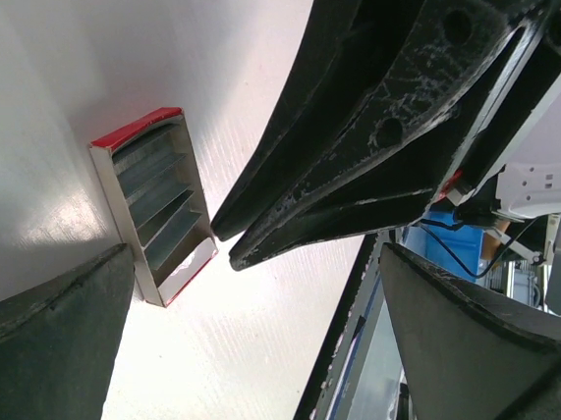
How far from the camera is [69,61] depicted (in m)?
0.12

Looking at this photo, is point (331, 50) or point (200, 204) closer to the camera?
point (331, 50)

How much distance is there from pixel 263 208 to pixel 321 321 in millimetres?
231

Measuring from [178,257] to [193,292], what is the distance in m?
0.03

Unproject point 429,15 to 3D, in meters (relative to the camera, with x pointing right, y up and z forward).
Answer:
(0.036, 0.048, 0.104)

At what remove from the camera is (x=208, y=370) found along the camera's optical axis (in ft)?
0.70

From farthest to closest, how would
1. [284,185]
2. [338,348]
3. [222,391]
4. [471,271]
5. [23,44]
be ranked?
[471,271]
[338,348]
[222,391]
[284,185]
[23,44]

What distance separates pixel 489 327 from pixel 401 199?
0.10 metres

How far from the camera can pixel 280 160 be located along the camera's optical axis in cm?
15.4

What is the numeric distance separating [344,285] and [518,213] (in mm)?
249

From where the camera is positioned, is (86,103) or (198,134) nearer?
(86,103)

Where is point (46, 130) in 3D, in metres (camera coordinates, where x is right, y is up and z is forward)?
(-0.066, 0.023, 0.117)

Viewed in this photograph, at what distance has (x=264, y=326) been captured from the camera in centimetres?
26.8

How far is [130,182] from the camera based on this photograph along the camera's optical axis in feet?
0.46

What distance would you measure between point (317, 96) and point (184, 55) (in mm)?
62

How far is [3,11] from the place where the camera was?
0.334 ft

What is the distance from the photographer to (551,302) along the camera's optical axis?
1134mm

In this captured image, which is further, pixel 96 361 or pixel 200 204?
pixel 200 204

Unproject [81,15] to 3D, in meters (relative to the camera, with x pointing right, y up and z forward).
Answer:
(-0.059, 0.058, 0.121)

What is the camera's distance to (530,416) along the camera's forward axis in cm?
7.0

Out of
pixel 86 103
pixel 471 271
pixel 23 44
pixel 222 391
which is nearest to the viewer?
pixel 23 44

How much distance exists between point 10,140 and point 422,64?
0.11 meters

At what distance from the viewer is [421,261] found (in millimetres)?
124
